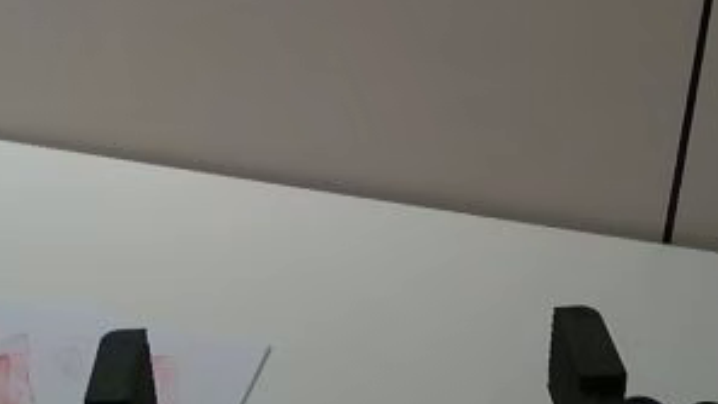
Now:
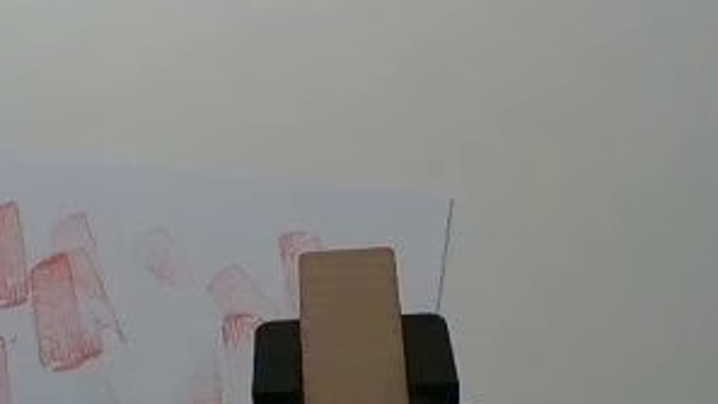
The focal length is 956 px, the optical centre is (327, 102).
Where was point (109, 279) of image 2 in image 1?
[32, 370]
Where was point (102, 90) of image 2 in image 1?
[53, 266]
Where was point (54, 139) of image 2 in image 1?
[14, 290]
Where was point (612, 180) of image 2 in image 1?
[371, 345]
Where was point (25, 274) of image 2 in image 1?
out of view
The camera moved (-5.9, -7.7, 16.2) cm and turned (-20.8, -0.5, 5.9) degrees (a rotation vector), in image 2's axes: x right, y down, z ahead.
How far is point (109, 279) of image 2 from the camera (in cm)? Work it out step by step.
Same point in image 1: (32, 370)
Lens distortion: small
Without the rotation = (32, 370) rotated by (20.8, 0.5, -5.9) degrees = (63, 44)
Shift in y = 44 - 279 = -235 px
Pixels from centre = 44 - 102 = -58 px
Depth = (focal length * move down - pixels from centre * move ahead) / shift = (956 * (-7.7) - (-58) * 16.2) / (-235) = (-7361.2 - (-939.6)) / (-235) = -6421.6 / (-235) = 27.3 cm
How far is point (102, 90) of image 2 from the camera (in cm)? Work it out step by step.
Same point in image 1: (53, 266)
Lens distortion: small
Without the rotation = (53, 266) rotated by (20.8, 0.5, -5.9) degrees = (63, -57)
Shift in y = -57 - 90 = -147 px
Pixels from centre = -57 - 102 = -159 px
Depth = (focal length * move down - pixels from centre * move ahead) / shift = (956 * (-7.7) - (-159) * 16.2) / (-147) = (-7361.2 - (-2575.8)) / (-147) = -4785.4 / (-147) = 32.6 cm
